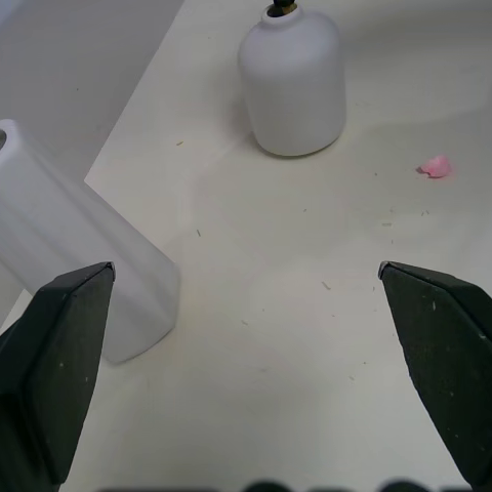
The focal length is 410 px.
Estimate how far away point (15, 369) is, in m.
0.06
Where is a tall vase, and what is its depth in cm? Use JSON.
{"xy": [47, 226], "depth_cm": 18.3}
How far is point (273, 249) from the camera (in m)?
0.27
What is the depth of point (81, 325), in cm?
8.1
